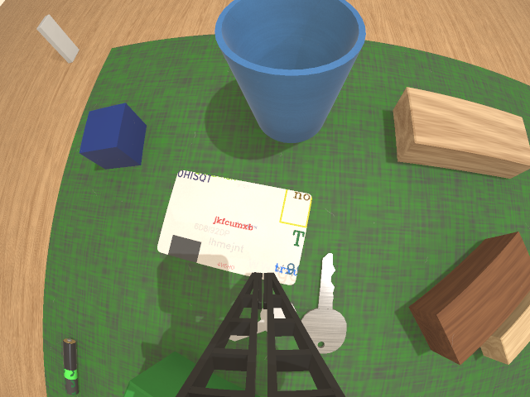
Gripper-frame vertical error to the key at column 324, row 316?
a. 1 inch up
b. 1 inch down
b. 1 inch down
What is the two-direction offset between the gripper axis and the cup at column 290, row 46?
a. 1 inch right, then 5 inches down
b. 1 inch right, then 5 inches up
b. 1 inch right, then 5 inches up
By how much should the gripper move forward to bring its tips level with the card at column 236, row 225?
a. 4 inches
b. 2 inches
c. 1 inch
d. 3 inches
c. 1 inch
Check whether the battery at column 70, row 366 sits less than 10 inches away from the jaw tips.
a. No
b. Yes
b. Yes
Shift needed to aim at the block at column 459, row 135, excluding any forward motion?
a. 5 inches right, then 3 inches up
b. 5 inches left, then 3 inches down
c. 5 inches right, then 3 inches down
d. 5 inches left, then 3 inches up
a. 5 inches right, then 3 inches up
Nearest to the fingers out of the block at column 510, row 335 and the block at column 113, row 137?
a. the block at column 510, row 335
b. the block at column 113, row 137
b. the block at column 113, row 137
Estimate the straight-line distance from the gripper tips to the block at column 474, row 298.
a. 7 inches
b. 4 inches
b. 4 inches
What's the left-right separation from the fingertips to pixel column 518, row 120?
a. 7 inches right
b. 7 inches left
a. 7 inches right
